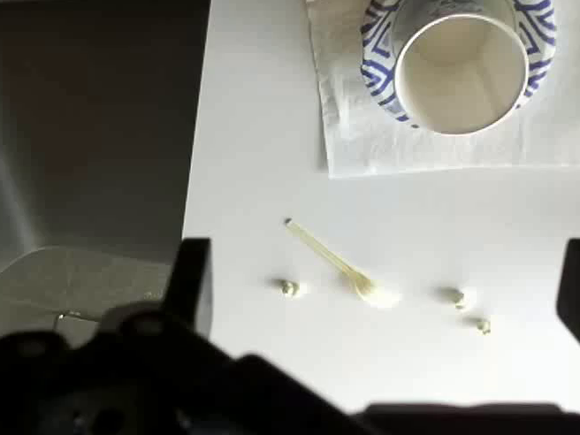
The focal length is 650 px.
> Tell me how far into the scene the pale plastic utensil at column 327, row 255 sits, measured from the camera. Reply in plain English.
Somewhere near 27.2 inches.
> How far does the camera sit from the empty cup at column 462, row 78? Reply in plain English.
Close to 20.8 inches.
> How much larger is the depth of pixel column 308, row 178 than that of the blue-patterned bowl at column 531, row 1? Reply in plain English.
6.0 inches more distance.
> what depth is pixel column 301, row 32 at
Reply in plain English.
Estimated at 21.9 inches.
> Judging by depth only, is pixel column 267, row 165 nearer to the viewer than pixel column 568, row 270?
nope
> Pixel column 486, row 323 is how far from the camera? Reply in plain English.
About 27.8 inches.
